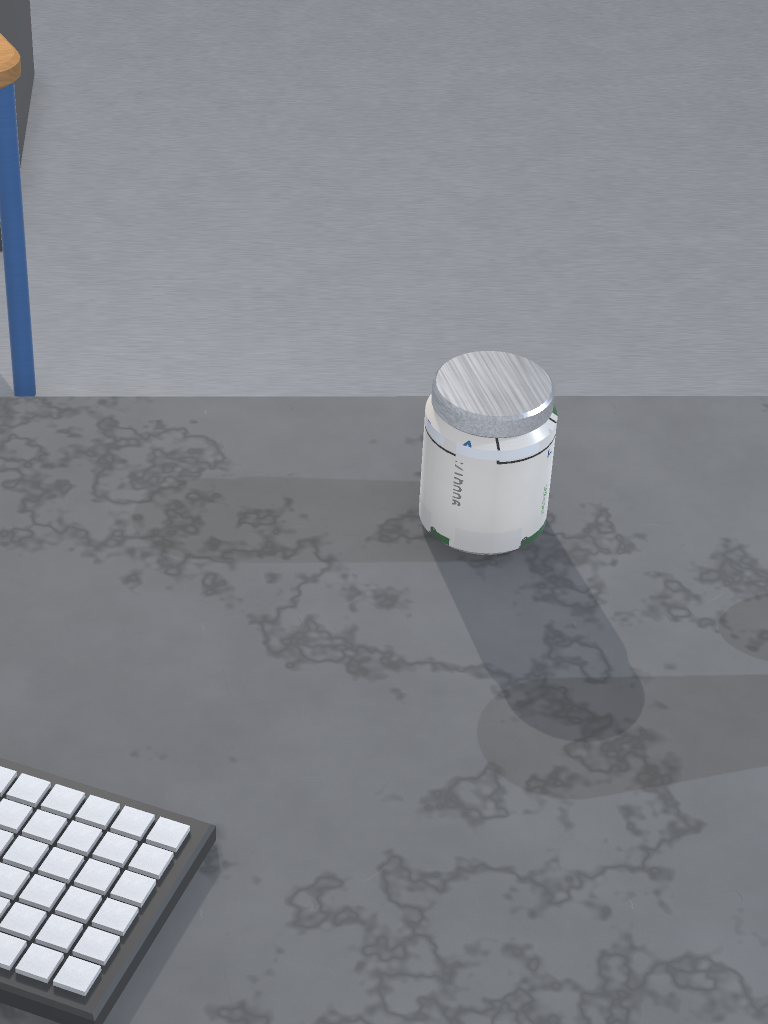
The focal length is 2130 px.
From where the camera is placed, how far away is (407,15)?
3637 mm

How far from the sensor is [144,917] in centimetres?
99.2

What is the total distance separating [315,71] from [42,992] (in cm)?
266.7

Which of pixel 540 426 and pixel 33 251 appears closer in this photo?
pixel 540 426

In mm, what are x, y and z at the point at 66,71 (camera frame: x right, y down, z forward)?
(-510, -708, 3417)

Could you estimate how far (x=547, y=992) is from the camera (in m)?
0.985

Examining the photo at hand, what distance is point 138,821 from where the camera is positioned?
1036 mm

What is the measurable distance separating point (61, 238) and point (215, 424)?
1.740m

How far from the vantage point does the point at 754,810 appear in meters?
1.083

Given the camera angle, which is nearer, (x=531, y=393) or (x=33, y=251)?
(x=531, y=393)

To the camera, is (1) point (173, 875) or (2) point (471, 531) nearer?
(1) point (173, 875)

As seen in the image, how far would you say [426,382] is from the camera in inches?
108.45

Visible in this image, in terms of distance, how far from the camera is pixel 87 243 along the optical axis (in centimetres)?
299.6

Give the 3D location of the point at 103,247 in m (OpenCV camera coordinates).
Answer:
(-0.394, -0.372, 2.989)

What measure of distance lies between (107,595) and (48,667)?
6.7 centimetres

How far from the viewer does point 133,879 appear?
1.007 metres

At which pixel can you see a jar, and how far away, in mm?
(487, 452), 1187 mm

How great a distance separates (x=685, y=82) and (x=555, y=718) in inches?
98.97
